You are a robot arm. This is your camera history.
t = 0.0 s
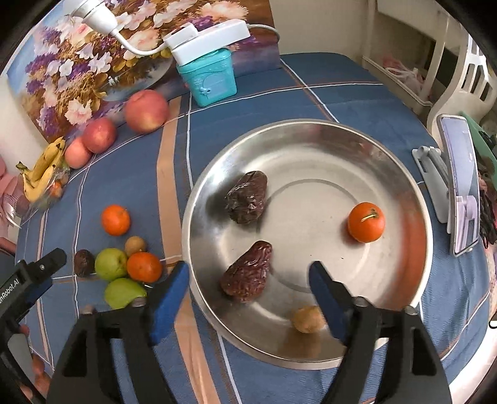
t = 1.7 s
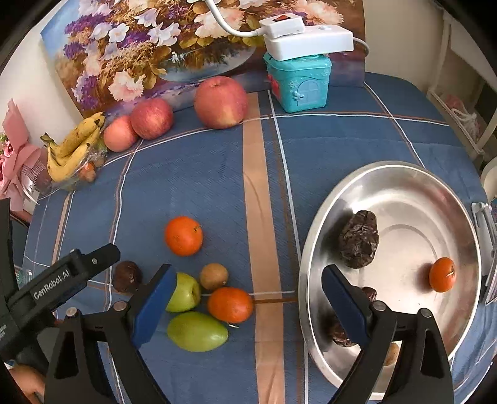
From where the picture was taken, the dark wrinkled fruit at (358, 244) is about 5.1 inches away.
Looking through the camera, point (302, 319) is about 4.6 inches away.
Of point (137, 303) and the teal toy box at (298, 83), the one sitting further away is the teal toy box at (298, 83).
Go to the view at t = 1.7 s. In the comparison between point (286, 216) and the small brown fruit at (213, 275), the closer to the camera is the small brown fruit at (213, 275).
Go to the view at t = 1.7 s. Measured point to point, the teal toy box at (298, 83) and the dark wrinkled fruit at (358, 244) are 8.0 inches apart.
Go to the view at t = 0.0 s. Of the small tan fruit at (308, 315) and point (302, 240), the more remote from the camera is point (302, 240).
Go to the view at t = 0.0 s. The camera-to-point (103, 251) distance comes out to 6.6 inches.
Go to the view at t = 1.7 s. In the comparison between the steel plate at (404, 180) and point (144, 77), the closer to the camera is the steel plate at (404, 180).
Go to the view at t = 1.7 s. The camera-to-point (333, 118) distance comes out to 8.8 inches.
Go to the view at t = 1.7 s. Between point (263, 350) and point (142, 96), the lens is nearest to point (263, 350).
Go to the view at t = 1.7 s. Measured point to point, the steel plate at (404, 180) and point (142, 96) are 16.6 inches apart.
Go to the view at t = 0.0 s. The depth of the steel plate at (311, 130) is 7.2 inches.
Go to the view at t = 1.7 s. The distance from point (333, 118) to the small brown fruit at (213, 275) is 9.7 inches.
